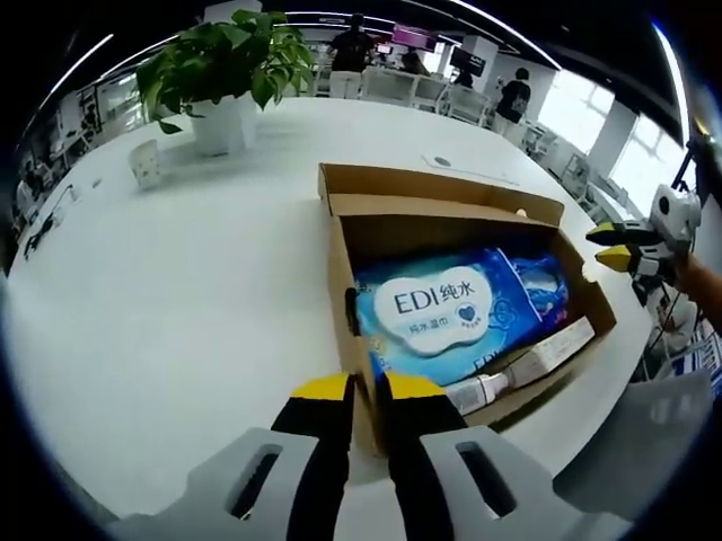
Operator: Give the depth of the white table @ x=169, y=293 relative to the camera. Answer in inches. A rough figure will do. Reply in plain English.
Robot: The white table @ x=169, y=293 sits 7 inches from the camera.
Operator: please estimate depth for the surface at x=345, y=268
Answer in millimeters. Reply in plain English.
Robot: The surface at x=345, y=268 is at a depth of 143 millimeters.
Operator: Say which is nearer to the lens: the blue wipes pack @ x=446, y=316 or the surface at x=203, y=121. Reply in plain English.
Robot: Of the blue wipes pack @ x=446, y=316 and the surface at x=203, y=121, the one in front from the camera's view is the blue wipes pack @ x=446, y=316.
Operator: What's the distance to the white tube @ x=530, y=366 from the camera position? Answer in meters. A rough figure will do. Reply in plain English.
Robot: Relative to the camera, the white tube @ x=530, y=366 sits at a depth of 0.15 meters.
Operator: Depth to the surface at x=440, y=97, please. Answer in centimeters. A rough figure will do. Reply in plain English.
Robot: The surface at x=440, y=97 has a depth from the camera of 210 centimeters.
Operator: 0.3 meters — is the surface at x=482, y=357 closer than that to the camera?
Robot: yes
